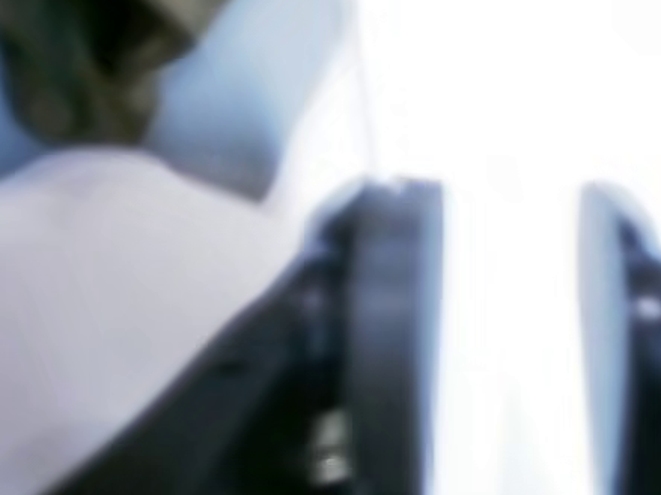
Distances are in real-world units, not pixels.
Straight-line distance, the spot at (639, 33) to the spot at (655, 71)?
It comes to 1.1 cm.
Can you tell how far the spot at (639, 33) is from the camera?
Somewhere near 21.5 cm.
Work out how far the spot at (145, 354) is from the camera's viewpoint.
21.6 cm, roughly.
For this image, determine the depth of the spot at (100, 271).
About 21.8 cm.
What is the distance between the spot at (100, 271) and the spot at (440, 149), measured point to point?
Somewhere around 9.0 cm.
